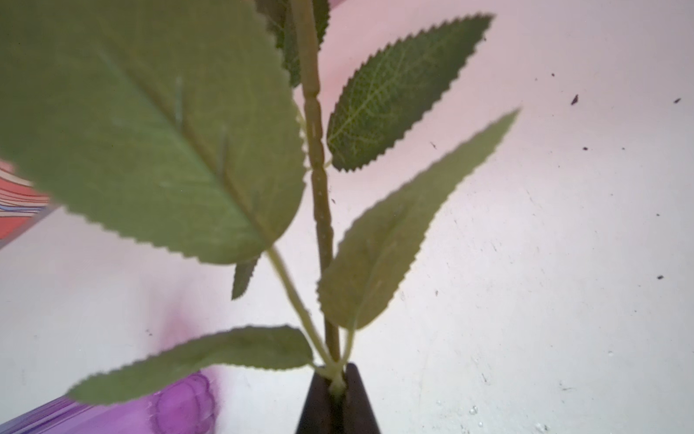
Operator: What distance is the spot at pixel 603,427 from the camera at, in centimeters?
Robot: around 18.6 centimeters
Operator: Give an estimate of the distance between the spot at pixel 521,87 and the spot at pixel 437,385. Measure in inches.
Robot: around 8.7 inches
